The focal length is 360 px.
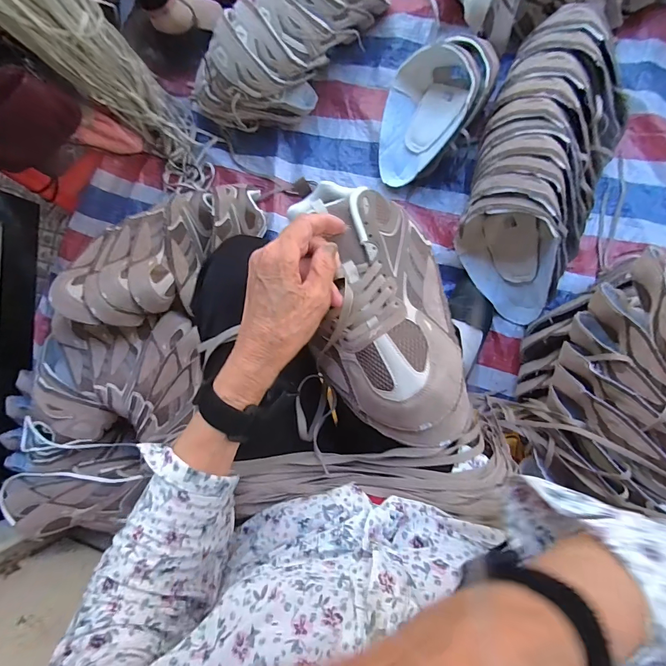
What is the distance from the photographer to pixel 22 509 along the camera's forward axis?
0.697 m

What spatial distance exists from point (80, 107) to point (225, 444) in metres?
0.799

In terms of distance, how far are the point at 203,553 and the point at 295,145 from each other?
0.837 metres

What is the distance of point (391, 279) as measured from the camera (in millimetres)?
339

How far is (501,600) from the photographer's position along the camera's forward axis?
0.462 feet

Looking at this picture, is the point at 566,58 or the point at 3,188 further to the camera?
the point at 3,188

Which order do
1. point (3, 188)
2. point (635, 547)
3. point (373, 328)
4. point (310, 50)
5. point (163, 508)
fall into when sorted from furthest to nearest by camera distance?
point (3, 188) → point (310, 50) → point (373, 328) → point (163, 508) → point (635, 547)

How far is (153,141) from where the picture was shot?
86.9 centimetres

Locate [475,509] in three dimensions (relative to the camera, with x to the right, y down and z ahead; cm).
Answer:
(12.9, 15.9, 32.2)

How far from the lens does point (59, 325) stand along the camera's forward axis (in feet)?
2.398

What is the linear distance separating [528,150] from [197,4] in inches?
32.51

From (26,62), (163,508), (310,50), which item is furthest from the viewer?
(310,50)

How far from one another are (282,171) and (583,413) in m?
0.774

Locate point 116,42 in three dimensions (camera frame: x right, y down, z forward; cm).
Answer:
(-40.4, -54.3, 66.6)

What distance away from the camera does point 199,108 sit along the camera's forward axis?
89.4 centimetres

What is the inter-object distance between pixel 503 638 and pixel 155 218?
0.810m

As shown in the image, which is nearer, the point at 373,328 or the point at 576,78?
the point at 373,328

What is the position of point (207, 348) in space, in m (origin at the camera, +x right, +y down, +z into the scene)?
(-0.128, 0.016, 0.365)

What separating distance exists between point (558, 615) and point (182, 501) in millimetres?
243

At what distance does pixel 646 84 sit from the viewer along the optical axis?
0.732 m

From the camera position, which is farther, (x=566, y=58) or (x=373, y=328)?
(x=566, y=58)

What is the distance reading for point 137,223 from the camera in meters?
0.732

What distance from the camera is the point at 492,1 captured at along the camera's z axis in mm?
671
